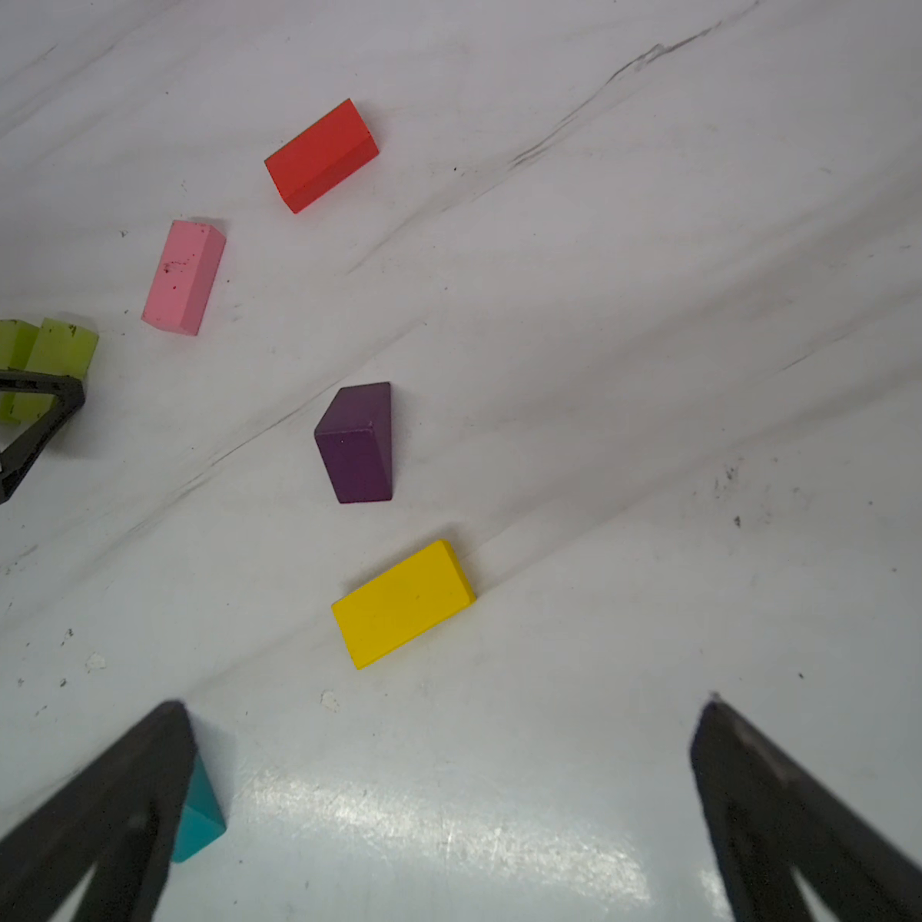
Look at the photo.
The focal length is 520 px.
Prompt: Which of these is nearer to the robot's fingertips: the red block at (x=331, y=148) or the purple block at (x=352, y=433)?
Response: The purple block.

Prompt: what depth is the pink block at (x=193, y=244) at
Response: Around 30.0 centimetres.

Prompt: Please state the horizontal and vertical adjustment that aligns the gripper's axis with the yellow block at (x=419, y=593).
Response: 0.7 centimetres to the left, then 7.5 centimetres down.

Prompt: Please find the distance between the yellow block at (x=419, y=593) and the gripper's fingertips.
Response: Around 13.8 centimetres.

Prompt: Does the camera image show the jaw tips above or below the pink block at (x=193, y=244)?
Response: Below.

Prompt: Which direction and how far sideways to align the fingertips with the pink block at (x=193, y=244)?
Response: 13.9 centimetres to the left.

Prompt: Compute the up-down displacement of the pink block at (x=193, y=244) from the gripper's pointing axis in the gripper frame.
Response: 4.5 centimetres up.

